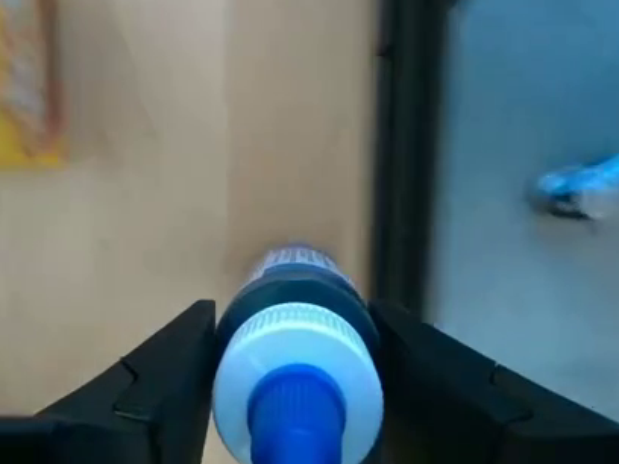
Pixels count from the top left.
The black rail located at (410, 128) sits 18 cm from the camera.
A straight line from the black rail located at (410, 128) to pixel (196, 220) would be 8 cm long.
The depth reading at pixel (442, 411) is 7 cm.
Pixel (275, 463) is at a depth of 7 cm.
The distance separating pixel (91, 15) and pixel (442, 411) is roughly 16 cm.
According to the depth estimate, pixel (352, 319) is 9 cm from the camera.
